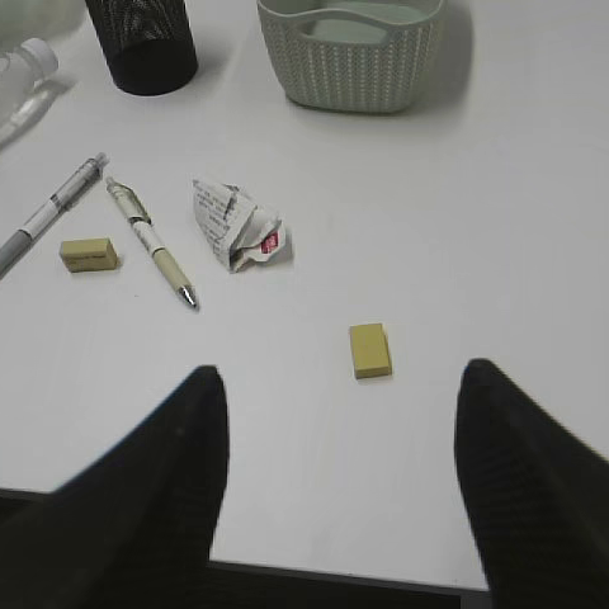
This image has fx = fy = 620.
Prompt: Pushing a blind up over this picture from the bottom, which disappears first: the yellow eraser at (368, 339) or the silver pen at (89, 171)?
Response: the yellow eraser

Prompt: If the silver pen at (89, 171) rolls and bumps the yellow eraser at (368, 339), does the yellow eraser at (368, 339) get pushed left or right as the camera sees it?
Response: right

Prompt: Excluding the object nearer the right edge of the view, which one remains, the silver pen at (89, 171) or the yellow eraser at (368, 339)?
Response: the silver pen

